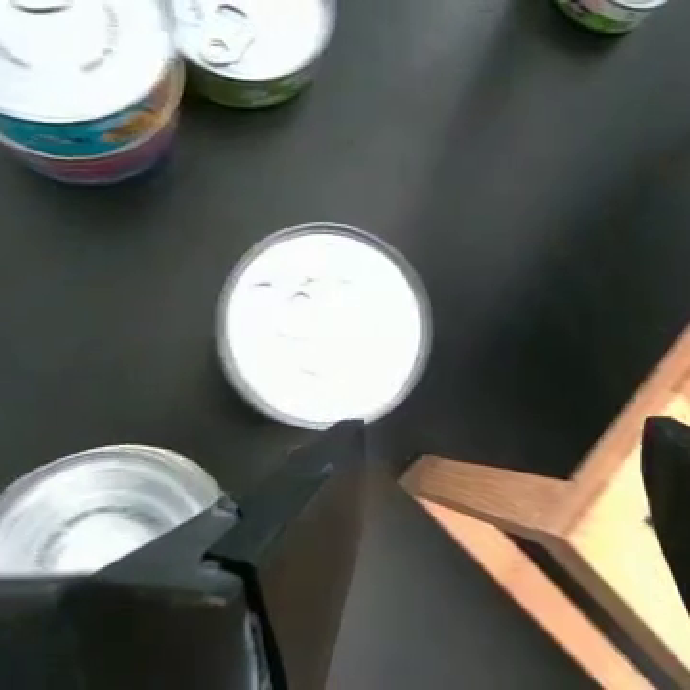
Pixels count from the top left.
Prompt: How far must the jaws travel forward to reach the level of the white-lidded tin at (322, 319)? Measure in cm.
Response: That'd be 15.2 centimetres.

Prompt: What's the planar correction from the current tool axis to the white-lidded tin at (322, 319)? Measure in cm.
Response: Shift 5.8 centimetres to the left and 2.6 centimetres down.

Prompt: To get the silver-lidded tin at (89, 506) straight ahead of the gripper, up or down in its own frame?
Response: Go down.

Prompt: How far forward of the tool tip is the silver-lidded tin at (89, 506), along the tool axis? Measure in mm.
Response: The silver-lidded tin at (89, 506) is 84 millimetres ahead.

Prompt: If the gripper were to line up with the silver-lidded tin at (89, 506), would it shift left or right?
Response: Pretty sure it's left.

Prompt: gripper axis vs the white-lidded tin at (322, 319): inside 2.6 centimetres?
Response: nope

